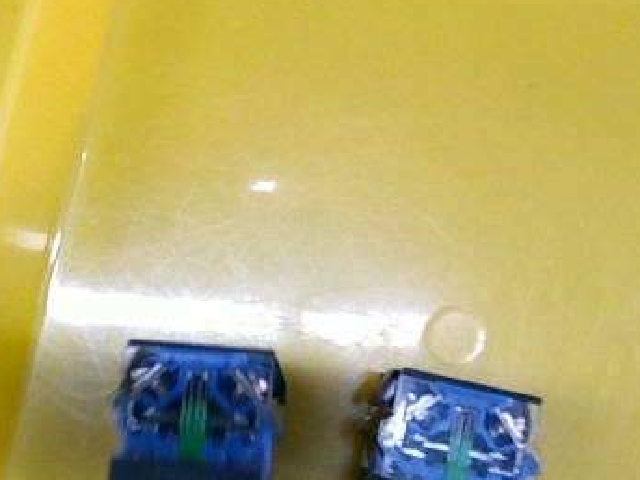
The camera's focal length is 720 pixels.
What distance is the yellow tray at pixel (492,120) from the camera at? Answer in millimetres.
206mm
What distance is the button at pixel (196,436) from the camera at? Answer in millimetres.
144mm
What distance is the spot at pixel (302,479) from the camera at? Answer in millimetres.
184mm
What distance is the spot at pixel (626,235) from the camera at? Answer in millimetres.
204mm
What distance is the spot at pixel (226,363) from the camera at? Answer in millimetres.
152mm
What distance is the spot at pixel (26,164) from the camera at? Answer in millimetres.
171mm
